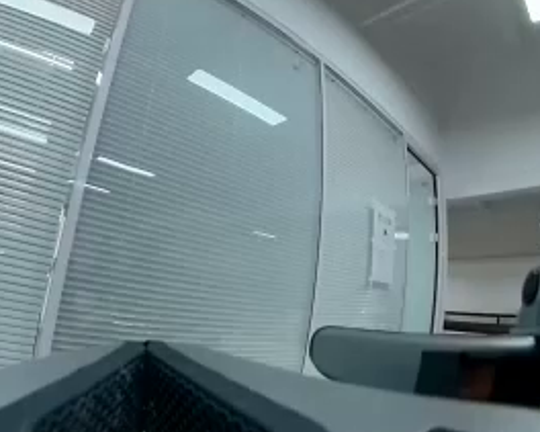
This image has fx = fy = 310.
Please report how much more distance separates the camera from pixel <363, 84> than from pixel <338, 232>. 0.47 m
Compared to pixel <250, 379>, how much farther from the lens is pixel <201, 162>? 0.95 m
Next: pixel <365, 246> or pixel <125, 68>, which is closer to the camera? pixel <125, 68>
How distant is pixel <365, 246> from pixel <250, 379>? 1.84 m
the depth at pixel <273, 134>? 1.34 m
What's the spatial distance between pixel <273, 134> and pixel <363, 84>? 1.12 m
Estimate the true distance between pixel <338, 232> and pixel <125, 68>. 1.23 m
